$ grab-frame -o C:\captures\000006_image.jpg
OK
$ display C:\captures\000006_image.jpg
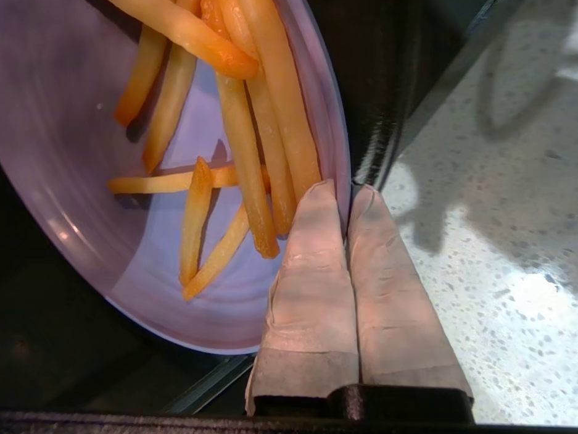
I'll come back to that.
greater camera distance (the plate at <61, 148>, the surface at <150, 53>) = plate at <61, 148>
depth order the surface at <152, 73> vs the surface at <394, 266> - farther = surface at <152, 73>
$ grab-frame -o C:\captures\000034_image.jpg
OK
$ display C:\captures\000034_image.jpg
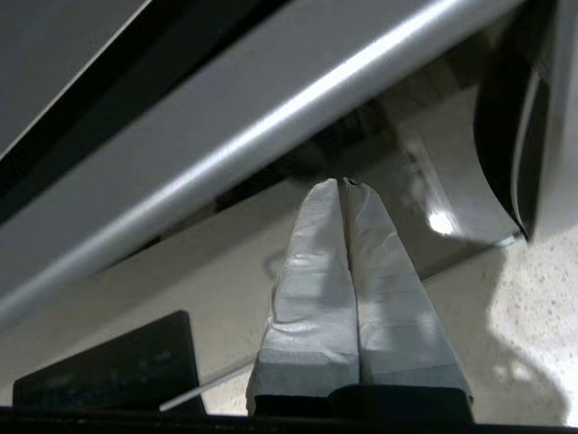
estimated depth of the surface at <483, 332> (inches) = 11.7
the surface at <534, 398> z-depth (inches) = 10.8
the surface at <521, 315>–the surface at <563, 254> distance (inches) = 2.2
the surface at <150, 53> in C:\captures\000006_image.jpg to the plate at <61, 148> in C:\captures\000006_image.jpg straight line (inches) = 3.0
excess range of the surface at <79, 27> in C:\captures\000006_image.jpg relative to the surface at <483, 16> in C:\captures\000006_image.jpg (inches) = 0.9
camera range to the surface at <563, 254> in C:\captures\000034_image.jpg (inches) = 11.2
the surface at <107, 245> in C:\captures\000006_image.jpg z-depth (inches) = 8.3
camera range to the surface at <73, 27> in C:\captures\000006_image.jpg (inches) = 7.0
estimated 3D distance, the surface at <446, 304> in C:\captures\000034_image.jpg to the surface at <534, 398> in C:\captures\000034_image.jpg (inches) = 3.4
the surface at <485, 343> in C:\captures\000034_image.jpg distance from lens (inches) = 11.6
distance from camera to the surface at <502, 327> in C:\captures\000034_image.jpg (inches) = 11.5
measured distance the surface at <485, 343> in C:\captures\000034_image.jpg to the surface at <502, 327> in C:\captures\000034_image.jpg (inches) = 0.7
